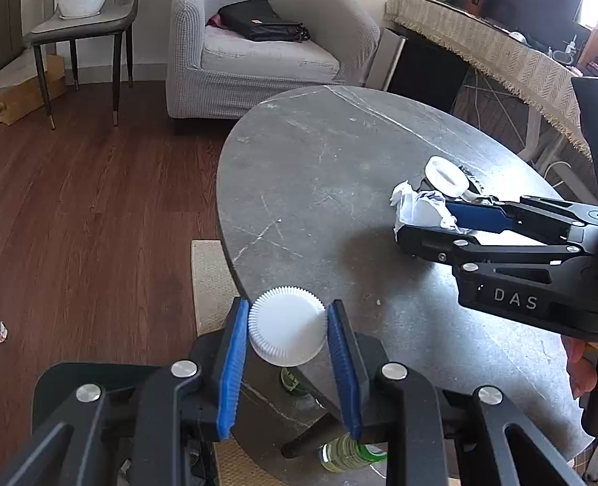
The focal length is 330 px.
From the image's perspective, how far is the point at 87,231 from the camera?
75.7 centimetres

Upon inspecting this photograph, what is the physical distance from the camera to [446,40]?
1092 millimetres

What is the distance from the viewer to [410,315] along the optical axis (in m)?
0.183

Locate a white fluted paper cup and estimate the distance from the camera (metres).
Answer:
(287, 326), 0.119 metres

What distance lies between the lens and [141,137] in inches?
42.26

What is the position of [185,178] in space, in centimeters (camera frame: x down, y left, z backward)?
(-20.1, 35.9, -97.9)

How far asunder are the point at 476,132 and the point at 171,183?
85.1 cm

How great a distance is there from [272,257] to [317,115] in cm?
19.9

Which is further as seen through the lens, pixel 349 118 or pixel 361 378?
pixel 349 118

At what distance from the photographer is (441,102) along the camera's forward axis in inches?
61.58

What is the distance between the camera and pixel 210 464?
464 mm

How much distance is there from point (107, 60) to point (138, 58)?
174 millimetres

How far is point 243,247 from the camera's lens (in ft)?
0.615

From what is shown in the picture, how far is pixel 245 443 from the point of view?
1.424ft

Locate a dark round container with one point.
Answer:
(67, 389)

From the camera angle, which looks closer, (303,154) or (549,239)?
(549,239)

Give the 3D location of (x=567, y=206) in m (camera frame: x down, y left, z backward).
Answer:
(-0.022, -0.183, -0.165)

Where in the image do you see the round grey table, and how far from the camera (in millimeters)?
(315,171), 255 millimeters

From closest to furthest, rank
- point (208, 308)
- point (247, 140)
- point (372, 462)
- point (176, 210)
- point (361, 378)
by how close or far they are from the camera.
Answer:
point (361, 378) → point (247, 140) → point (372, 462) → point (208, 308) → point (176, 210)

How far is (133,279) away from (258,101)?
711 millimetres
